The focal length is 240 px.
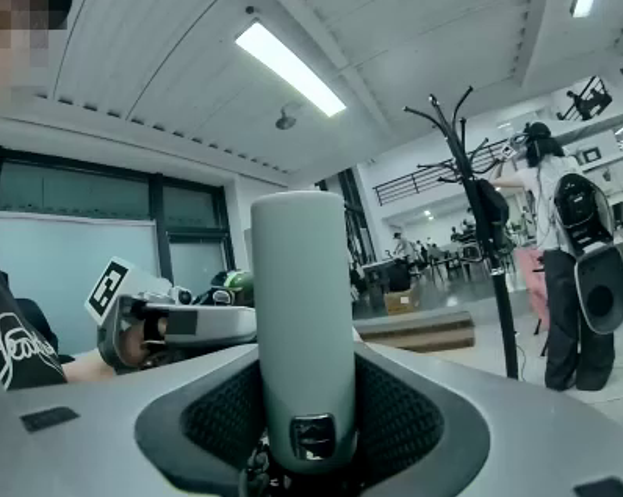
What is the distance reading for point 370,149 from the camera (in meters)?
3.297

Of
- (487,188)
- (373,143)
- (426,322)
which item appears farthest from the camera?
(373,143)

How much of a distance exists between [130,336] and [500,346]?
279.4cm

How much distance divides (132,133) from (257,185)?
1.846 metres

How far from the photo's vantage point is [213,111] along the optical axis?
2049 millimetres

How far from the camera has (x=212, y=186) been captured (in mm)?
3114

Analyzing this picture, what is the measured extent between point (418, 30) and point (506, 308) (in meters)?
2.198

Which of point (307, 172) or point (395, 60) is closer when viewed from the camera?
point (395, 60)

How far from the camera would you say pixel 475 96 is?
238.9cm

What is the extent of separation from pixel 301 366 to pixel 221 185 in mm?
3428

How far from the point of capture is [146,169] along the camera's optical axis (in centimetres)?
223.1

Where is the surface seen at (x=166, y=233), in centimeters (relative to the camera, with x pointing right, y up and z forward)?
(-159.8, 14.6, 236.7)

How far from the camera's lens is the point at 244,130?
2.495m

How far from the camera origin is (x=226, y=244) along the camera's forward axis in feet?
9.978

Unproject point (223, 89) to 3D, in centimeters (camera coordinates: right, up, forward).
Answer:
(-80.3, 142.5, 178.8)

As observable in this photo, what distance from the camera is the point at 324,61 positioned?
1.699m

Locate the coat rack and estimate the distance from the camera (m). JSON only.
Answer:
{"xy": [464, 163], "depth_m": 0.781}

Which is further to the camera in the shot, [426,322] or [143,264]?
[426,322]
